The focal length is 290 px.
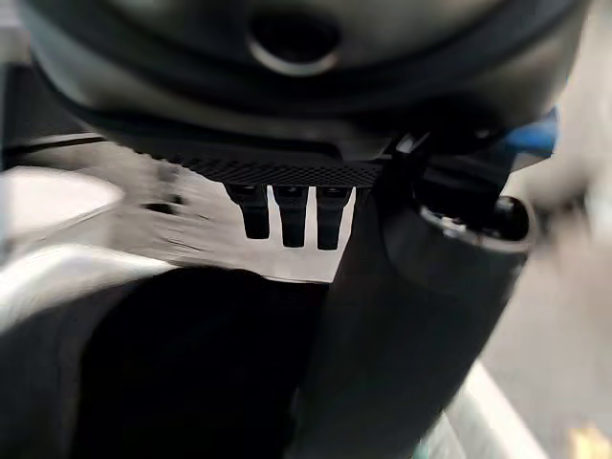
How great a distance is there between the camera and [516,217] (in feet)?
0.198

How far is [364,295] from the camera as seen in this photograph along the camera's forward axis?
67 millimetres

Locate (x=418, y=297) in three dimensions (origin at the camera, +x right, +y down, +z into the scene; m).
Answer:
(0.021, 0.012, 0.060)

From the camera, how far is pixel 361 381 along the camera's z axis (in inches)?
3.03

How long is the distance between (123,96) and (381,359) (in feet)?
0.247

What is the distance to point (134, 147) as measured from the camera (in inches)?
2.44

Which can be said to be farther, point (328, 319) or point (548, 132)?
point (328, 319)

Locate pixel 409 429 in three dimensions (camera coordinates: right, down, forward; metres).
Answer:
(0.026, 0.054, 0.083)

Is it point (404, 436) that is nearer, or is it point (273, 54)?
point (273, 54)

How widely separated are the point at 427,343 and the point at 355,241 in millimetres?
28

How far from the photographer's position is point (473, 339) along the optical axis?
0.210ft

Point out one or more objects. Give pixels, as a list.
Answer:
- black cloth (182,364)

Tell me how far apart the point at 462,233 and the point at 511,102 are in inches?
0.92

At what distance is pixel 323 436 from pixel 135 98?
104 mm

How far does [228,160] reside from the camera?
0.217 ft

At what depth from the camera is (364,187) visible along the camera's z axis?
0.080m

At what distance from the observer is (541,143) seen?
57 millimetres
